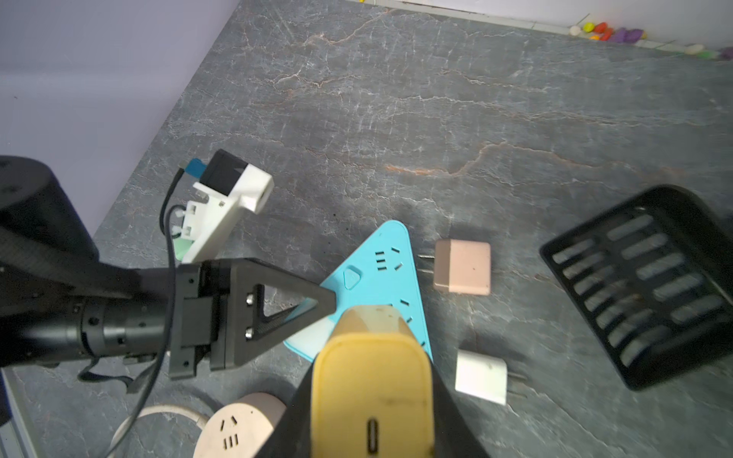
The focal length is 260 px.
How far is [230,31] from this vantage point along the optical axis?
17.04 inches

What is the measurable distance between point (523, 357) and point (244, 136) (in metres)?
0.40

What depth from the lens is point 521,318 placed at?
214 mm

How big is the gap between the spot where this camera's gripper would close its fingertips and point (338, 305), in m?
0.12

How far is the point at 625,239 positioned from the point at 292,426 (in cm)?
26.7

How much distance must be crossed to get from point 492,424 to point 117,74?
61.7cm

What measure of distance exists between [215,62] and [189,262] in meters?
0.39

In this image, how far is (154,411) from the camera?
277 mm

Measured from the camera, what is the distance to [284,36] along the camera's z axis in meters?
0.39

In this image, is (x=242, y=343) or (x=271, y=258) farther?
(x=271, y=258)

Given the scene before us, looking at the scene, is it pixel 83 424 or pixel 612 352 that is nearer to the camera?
pixel 612 352

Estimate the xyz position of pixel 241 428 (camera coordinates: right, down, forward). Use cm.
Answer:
(-11.2, 17.1, 23.0)

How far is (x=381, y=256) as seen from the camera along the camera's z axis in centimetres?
21.5

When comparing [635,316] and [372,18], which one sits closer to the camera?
[635,316]

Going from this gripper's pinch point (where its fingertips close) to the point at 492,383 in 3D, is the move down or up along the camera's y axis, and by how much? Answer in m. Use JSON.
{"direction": "down", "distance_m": 0.058}

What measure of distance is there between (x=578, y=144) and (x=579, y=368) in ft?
0.58

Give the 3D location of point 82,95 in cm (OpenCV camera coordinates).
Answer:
(-40.6, -17.0, 36.5)

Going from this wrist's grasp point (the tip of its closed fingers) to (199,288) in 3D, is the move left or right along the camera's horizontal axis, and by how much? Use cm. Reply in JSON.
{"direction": "left", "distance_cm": 10.8}

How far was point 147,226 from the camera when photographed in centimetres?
37.1

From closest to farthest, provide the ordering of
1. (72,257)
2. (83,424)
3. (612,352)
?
1. (72,257)
2. (612,352)
3. (83,424)

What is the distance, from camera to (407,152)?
0.918 feet

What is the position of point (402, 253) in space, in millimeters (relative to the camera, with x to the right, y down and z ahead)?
(30, 23, 214)

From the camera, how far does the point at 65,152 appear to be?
376mm

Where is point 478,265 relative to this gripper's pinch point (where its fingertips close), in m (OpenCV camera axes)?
(0.090, -0.019, 0.115)

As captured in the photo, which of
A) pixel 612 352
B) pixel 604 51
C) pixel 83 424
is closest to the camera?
pixel 612 352

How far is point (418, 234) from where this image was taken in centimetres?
25.4

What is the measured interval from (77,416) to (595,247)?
0.61m
